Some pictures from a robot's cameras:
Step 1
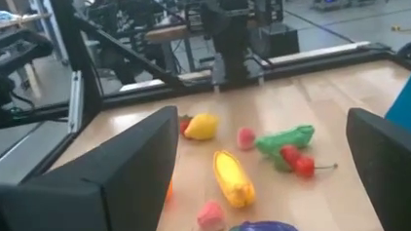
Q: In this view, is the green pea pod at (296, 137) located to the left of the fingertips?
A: No
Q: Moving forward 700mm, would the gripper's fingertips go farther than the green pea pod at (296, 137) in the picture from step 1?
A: Yes
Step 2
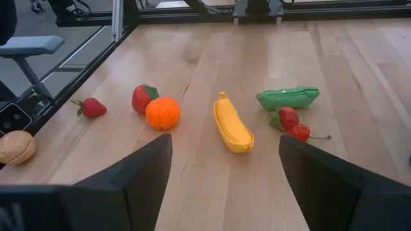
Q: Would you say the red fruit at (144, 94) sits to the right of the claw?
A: No
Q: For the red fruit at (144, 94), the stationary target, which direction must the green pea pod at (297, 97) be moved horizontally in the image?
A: Left
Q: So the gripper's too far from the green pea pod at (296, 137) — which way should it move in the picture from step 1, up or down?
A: Down
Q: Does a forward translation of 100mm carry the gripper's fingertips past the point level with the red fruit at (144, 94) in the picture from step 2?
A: No
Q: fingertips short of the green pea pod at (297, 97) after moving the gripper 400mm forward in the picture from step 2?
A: No
